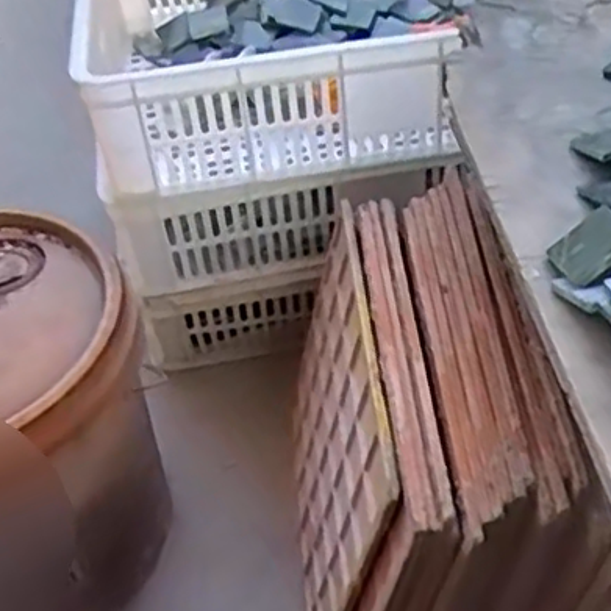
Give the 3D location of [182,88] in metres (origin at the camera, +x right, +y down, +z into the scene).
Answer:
(-0.102, -0.179, 0.753)

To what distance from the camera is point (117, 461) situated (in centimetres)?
79.3

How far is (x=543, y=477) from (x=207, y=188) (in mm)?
408

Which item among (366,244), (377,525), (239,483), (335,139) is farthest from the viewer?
(239,483)

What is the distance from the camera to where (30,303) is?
2.365ft

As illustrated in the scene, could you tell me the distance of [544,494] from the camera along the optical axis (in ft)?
2.007

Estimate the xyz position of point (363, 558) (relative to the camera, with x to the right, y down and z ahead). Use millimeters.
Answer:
(44, 193, 708)

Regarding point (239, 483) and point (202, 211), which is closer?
point (202, 211)

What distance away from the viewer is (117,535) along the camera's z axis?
0.865 m

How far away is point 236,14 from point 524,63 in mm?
357

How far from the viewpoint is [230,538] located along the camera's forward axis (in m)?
0.960

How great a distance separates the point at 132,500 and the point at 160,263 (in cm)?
22.9

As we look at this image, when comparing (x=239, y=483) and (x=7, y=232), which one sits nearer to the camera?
(x=7, y=232)

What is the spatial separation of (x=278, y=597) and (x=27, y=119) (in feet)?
2.400

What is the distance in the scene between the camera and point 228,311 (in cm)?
99.5

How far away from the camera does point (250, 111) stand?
2.626 ft

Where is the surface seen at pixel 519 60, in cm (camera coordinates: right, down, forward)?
(16.5, -18.9, 69.3)

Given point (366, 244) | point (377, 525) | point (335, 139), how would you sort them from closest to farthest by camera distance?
point (377, 525)
point (366, 244)
point (335, 139)

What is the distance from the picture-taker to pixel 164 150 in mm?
829

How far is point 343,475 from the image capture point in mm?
800

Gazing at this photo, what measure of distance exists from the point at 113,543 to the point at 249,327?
0.278 metres

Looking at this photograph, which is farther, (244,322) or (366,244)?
(244,322)

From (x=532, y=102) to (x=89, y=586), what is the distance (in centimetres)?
58.7
